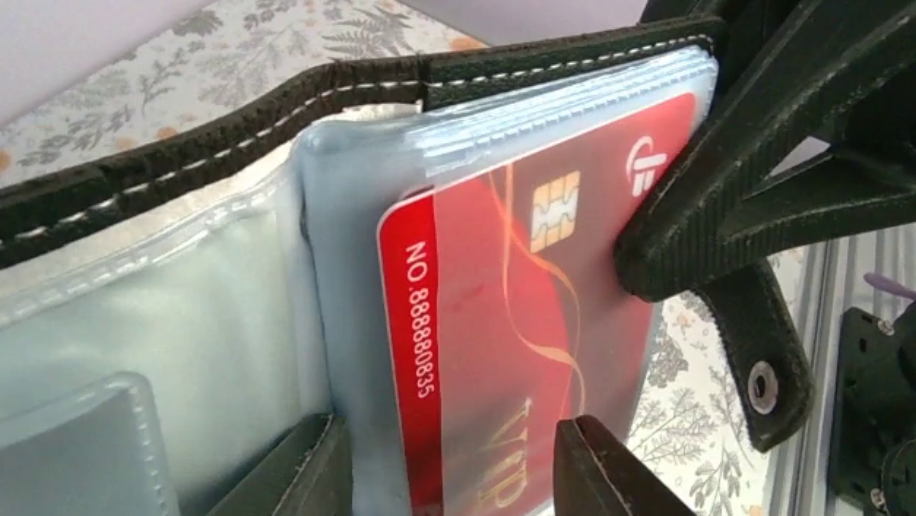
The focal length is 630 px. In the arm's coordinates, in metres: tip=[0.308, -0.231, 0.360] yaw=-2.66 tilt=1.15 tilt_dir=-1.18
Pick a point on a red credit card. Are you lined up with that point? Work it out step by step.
Red credit card: pixel (522, 296)
Spot straight below the gripper: (454, 450)
Error right in the image ≈ 0.006 m
Error up in the image ≈ 0.016 m
Image right, in the arm's axes = (cos(yaw), sin(yaw)) = (cos(-2.66), sin(-2.66)) = (-0.886, -0.463)
Image up, in the arm's axes = (-sin(yaw), cos(yaw)) = (0.463, -0.886)
Move = error right × image right + error up × image up = 0.006 × (-0.886, -0.463) + 0.016 × (0.463, -0.886) = (0.002, -0.017) m
New position = tip + move = (0.308, -0.231) + (0.002, -0.017) = (0.310, -0.248) m
Distance to move = √(0.002² + (-0.017)²) = 0.017 m
Lined up (within 0.02 m)? 0.017 < 0.02, so yes
